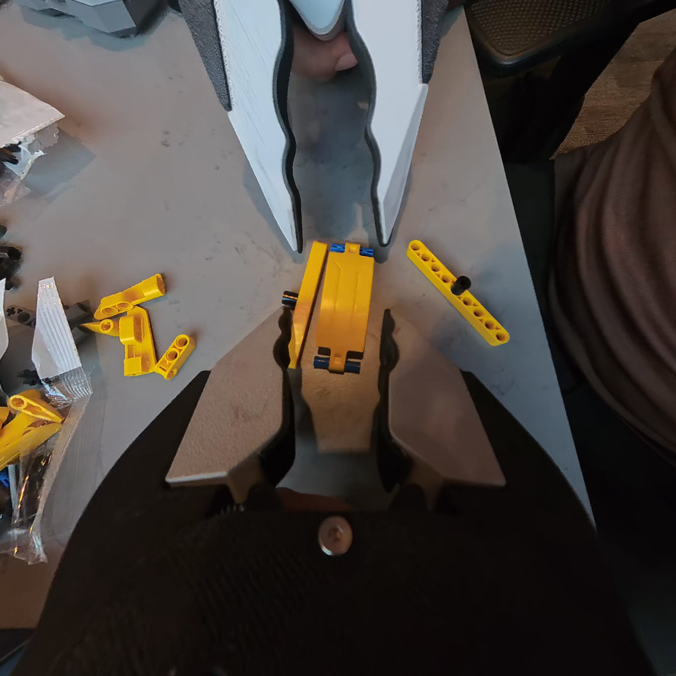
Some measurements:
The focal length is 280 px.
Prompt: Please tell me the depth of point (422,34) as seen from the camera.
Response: Looks like 10 cm.

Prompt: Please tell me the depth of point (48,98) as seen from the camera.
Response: Looks like 19 cm.

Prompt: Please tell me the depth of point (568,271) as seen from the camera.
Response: Looks like 24 cm.

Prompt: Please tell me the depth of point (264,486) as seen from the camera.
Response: Looks like 6 cm.

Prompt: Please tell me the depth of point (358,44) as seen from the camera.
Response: Looks like 11 cm.

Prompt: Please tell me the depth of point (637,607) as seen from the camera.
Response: Looks like 21 cm.

